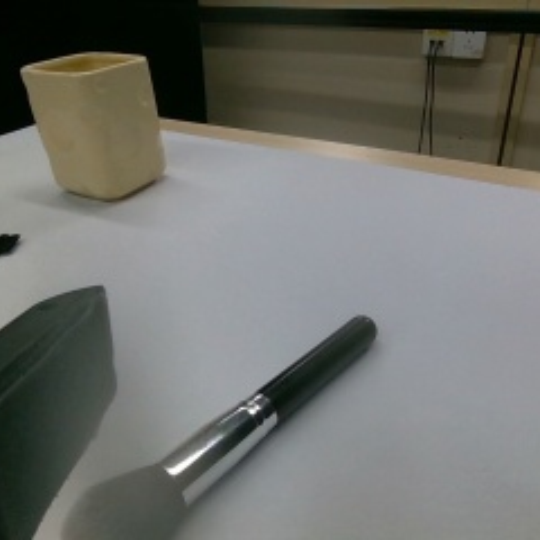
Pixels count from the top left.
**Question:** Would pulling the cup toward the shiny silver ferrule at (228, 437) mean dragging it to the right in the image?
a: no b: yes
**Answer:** b

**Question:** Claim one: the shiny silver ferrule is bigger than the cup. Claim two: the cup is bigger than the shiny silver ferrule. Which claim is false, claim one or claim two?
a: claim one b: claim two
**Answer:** a

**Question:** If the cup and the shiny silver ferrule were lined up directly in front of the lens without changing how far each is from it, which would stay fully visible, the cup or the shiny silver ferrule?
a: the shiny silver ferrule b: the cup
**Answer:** a

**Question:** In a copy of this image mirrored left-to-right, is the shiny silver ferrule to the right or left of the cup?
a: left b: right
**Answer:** a

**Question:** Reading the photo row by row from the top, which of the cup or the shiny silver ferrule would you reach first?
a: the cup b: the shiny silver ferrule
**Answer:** a

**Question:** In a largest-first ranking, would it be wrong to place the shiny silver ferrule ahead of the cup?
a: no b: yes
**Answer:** b

